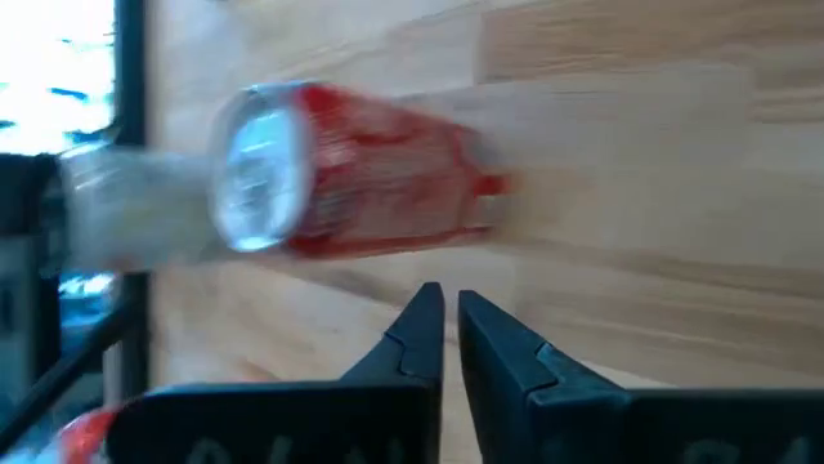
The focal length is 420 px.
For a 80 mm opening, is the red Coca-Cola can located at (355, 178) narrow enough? yes
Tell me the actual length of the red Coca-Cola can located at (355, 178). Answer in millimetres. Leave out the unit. 134
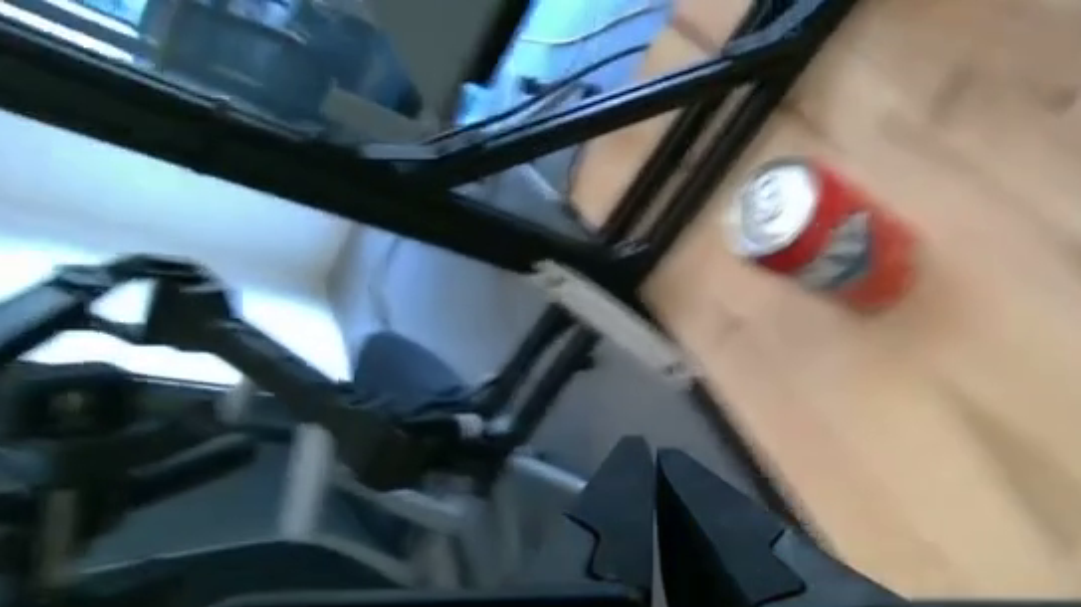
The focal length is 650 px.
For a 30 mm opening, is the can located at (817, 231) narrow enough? no
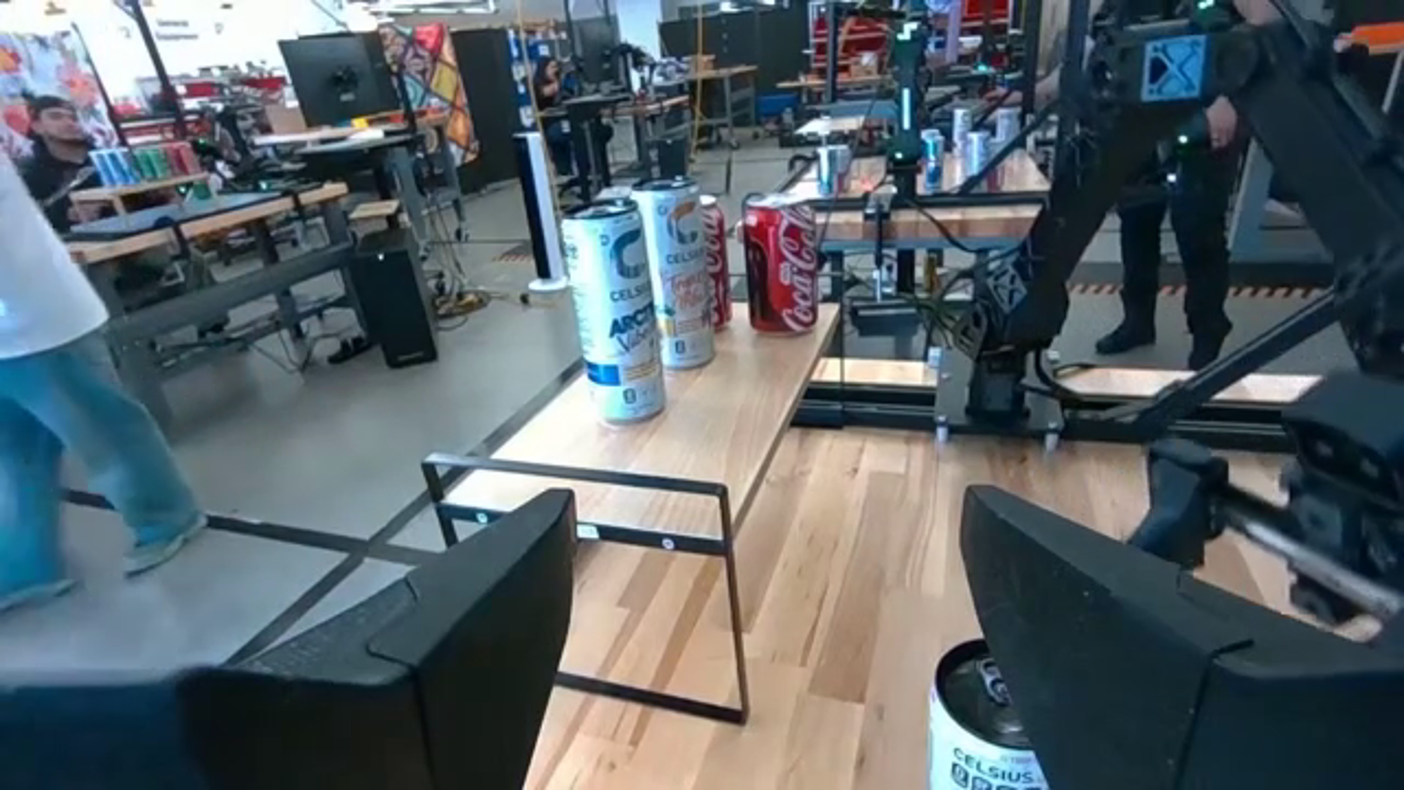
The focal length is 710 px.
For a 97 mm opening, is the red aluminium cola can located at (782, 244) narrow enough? yes
